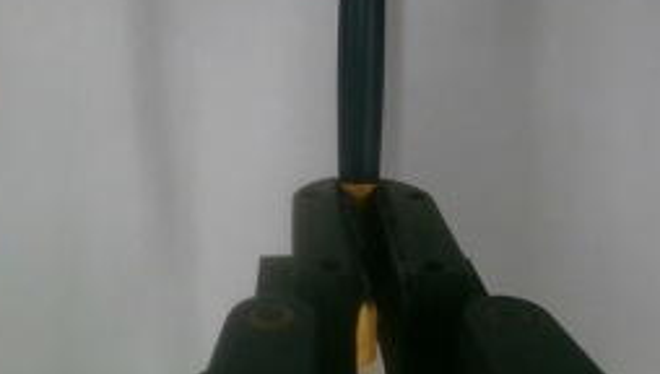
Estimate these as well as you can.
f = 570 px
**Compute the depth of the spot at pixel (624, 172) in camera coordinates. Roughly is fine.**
Approx. 187 millimeters

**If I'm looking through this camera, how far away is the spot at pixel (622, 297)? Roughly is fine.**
Approx. 189 millimeters

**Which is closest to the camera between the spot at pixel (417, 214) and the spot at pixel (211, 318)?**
The spot at pixel (417, 214)

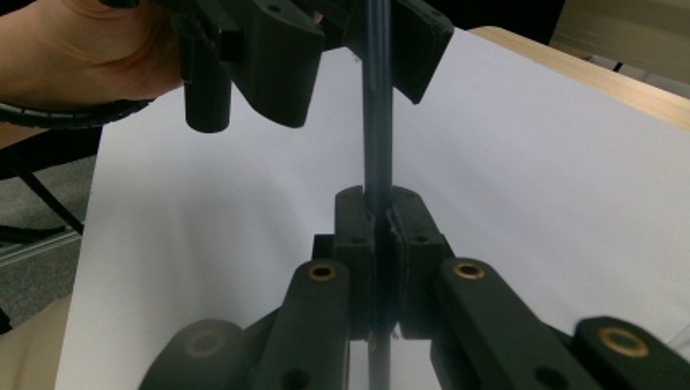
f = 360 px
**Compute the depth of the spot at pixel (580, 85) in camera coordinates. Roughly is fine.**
Approx. 384 millimeters

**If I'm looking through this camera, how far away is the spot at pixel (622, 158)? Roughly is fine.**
Approx. 291 millimeters

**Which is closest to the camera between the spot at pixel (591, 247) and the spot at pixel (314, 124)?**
The spot at pixel (591, 247)

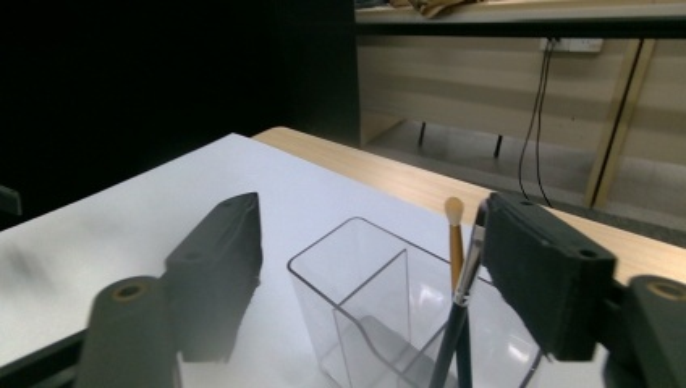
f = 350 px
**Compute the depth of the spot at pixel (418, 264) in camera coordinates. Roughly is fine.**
Approx. 207 millimeters

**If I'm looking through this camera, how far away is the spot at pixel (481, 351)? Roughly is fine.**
Approx. 199 millimeters

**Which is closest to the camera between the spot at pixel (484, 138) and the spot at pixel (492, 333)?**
The spot at pixel (492, 333)

